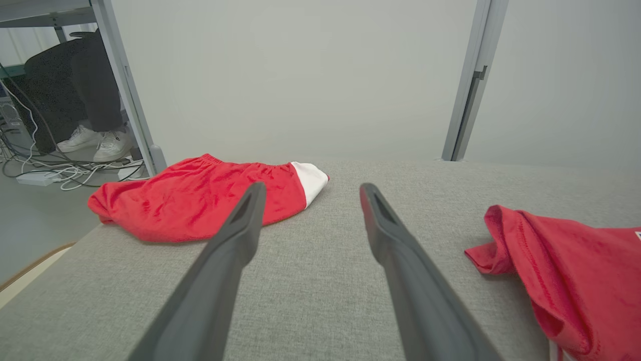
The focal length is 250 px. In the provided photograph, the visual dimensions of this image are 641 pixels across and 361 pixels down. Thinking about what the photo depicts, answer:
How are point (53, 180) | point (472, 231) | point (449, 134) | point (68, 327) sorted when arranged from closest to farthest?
point (68, 327) → point (472, 231) → point (449, 134) → point (53, 180)

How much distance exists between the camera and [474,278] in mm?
218

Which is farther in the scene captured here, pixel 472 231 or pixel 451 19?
pixel 451 19

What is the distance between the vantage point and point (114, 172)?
119.6cm

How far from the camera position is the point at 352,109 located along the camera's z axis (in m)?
0.70

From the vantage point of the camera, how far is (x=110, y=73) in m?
1.20

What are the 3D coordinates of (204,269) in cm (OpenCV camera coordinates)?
(-3.2, 2.6, 6.7)

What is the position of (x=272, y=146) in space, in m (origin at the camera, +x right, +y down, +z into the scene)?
(-0.157, -0.092, 0.798)

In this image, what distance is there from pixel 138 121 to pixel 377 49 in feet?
2.81

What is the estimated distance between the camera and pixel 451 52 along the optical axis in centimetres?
59.9

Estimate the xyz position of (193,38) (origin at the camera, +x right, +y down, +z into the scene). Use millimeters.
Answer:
(-357, -381, 669)

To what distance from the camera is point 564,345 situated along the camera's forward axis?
14.3 cm

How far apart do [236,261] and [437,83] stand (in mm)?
706

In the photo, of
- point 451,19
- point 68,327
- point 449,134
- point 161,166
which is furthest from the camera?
point 161,166

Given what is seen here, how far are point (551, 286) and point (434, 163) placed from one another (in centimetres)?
28.5

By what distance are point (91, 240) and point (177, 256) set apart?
0.454 ft

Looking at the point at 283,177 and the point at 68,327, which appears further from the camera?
the point at 283,177

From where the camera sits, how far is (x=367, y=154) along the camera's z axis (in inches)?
30.02

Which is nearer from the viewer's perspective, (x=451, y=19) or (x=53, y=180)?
(x=451, y=19)

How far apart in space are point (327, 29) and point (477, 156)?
0.56m

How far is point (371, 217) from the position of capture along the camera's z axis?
0.09 m

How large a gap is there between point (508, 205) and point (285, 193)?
0.28 metres

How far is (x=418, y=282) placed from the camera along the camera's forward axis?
62mm
